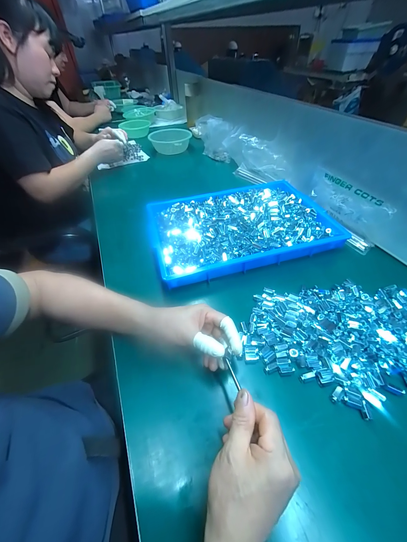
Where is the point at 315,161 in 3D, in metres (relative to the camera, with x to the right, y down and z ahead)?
(0.307, -0.301, 0.602)

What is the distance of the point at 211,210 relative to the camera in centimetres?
53.2

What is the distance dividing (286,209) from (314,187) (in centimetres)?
14.2

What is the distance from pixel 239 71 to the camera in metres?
0.954

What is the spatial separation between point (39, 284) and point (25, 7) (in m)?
0.892

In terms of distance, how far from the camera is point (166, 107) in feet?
4.129

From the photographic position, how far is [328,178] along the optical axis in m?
0.542

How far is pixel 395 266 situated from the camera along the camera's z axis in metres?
0.471

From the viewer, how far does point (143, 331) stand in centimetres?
33.6

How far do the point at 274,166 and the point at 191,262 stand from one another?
1.473ft

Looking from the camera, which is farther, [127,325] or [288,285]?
[288,285]

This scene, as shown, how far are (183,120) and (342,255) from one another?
46.43 inches

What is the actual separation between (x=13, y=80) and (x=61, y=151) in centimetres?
20.6

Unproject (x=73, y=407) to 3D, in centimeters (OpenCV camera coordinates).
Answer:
(-22.1, 23.3, 37.3)

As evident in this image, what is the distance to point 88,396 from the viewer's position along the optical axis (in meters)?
0.408

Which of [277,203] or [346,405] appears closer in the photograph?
[346,405]

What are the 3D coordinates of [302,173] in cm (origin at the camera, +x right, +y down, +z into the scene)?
(29.5, -28.8, 65.0)

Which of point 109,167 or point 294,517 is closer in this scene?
point 294,517

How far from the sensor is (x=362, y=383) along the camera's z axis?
312 millimetres

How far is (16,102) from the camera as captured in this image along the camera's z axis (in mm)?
692

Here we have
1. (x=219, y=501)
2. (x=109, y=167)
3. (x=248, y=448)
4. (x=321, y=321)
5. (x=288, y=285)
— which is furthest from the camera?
(x=109, y=167)

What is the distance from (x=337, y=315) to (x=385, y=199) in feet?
0.965

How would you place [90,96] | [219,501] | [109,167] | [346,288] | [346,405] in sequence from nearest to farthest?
[219,501]
[346,405]
[346,288]
[109,167]
[90,96]
